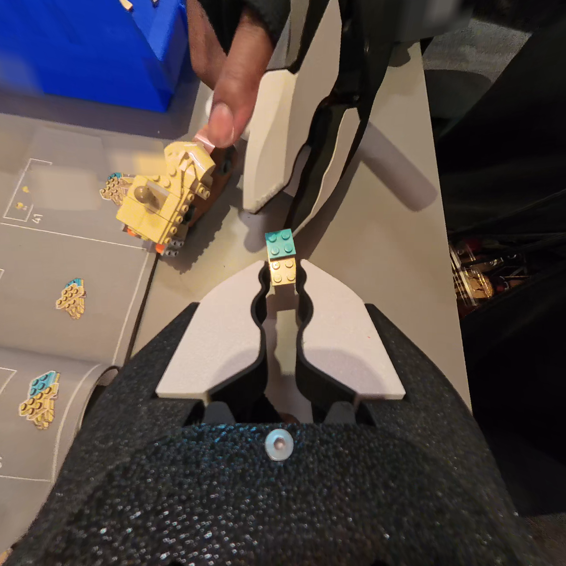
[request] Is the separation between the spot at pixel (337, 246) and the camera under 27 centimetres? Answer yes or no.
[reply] Yes.
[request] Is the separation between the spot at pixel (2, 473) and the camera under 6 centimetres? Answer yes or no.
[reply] No.
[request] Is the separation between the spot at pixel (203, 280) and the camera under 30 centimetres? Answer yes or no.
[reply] Yes.
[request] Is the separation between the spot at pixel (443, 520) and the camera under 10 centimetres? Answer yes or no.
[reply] Yes.
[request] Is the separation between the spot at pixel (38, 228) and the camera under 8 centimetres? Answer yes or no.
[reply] No.
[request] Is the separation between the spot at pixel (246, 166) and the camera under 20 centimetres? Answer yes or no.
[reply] Yes.
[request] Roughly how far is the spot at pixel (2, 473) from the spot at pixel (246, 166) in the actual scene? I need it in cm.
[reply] 21.7
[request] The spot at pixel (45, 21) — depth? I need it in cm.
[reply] 15.4
